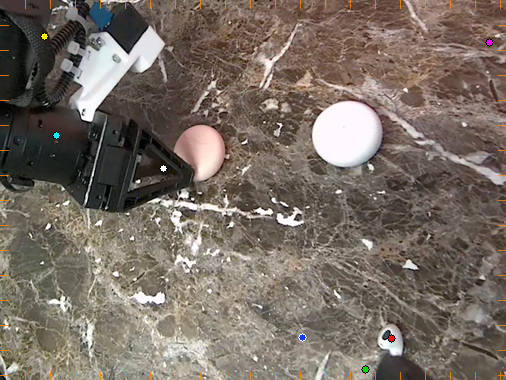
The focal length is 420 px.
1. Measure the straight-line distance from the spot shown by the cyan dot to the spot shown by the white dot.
110 millimetres
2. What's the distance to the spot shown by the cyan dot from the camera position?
269 millimetres
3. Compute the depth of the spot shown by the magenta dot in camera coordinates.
349 millimetres
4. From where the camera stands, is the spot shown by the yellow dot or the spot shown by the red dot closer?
The spot shown by the yellow dot
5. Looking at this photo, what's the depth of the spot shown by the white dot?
362 millimetres
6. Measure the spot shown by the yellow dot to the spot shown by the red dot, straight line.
274 millimetres
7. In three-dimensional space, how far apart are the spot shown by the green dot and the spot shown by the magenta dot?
238 millimetres
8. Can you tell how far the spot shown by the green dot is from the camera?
308 millimetres
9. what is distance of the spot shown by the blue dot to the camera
324 millimetres
